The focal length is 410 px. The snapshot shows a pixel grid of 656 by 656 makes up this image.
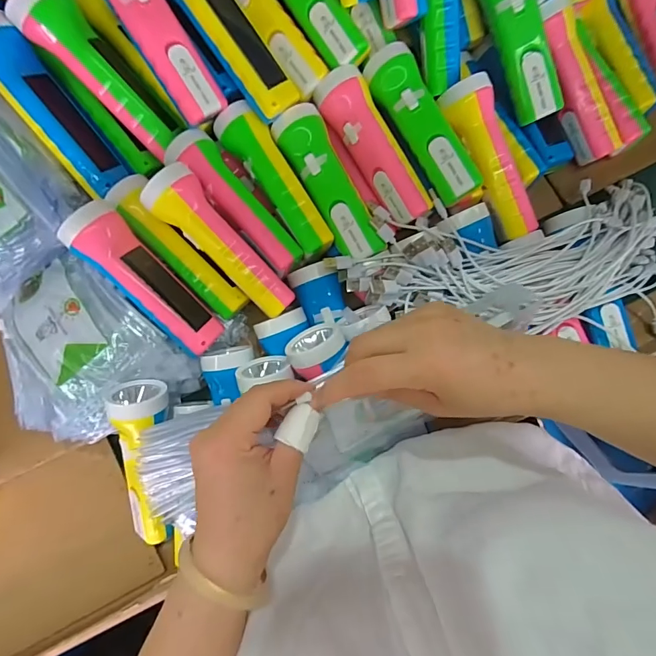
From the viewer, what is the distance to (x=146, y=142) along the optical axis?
0.403 meters

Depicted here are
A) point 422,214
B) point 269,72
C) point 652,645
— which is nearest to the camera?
point 652,645

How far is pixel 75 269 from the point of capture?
402 mm

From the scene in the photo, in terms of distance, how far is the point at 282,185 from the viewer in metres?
0.399

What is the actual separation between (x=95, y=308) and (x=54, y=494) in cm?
21.8

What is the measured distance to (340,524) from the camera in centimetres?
34.8

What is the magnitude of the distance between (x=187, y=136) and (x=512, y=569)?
0.429 meters

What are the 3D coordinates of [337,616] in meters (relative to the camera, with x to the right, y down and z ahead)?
(0.005, 0.173, 0.249)

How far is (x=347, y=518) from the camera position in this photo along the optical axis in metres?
0.349

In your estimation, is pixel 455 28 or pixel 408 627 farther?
pixel 455 28

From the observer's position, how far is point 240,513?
0.245 m

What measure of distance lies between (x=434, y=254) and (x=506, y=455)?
19.8 cm

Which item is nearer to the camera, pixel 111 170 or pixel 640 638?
pixel 640 638

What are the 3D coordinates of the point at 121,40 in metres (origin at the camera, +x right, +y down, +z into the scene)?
(-0.194, -0.269, 0.388)

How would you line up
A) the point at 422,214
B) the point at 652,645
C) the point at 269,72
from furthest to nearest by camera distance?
the point at 422,214
the point at 269,72
the point at 652,645

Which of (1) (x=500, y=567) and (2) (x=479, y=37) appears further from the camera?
(2) (x=479, y=37)

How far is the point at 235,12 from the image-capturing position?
371mm

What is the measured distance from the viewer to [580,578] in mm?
207

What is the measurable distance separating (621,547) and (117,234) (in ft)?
1.434

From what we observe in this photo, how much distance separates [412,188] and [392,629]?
35.8 cm

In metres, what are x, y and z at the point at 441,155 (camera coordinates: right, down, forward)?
(0.109, -0.165, 0.397)

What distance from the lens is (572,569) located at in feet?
0.694

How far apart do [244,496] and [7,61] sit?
40.5 cm
